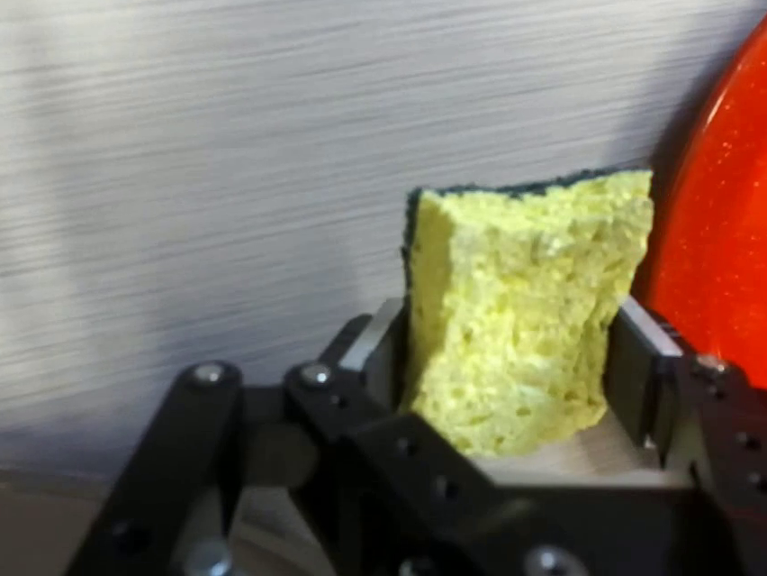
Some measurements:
<question>the sponge how wide
Use m. Just the number.</question>
<answer>0.046</answer>
<question>Depth estimate for the sponge, please. Use m. Just the number.</question>
<answer>0.141</answer>
<question>How far is it from the sponge located at [529, 315] over to the flat grey bench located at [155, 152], in m? Just the number.</question>
<answer>0.109</answer>
<question>Tell me the distance between the camera and the flat grey bench. Use m. Just the number.</question>
<answer>0.180</answer>
